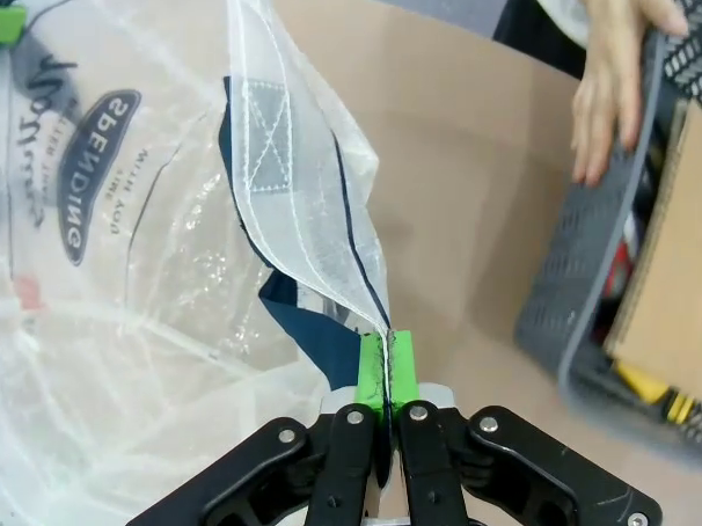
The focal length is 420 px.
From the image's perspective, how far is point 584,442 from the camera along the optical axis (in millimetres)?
289

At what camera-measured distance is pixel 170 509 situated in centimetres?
7.2

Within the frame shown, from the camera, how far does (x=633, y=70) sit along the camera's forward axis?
0.175m

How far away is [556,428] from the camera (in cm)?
28.7
